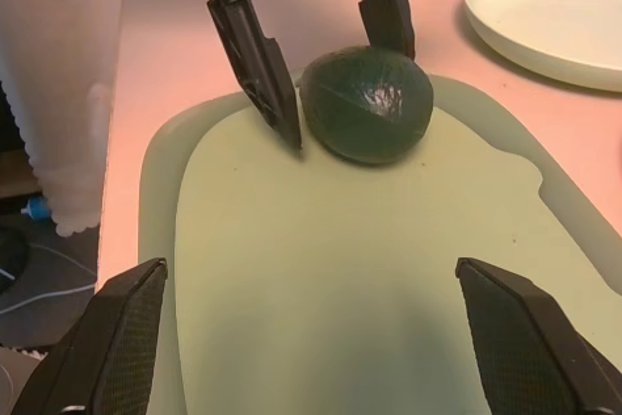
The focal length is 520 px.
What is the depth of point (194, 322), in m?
0.227
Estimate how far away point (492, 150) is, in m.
0.300
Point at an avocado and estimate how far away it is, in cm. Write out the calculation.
Pixel: (368, 96)
Endpoints: (366, 47), (366, 163)
Size in pixels = 163 - 47 = 116 px
True size ~ 6.3 cm
Distance from the camera = focal length * true size / size in pixels = 520 * 6.3 / 116 = 28.2 cm
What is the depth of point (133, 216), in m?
0.277
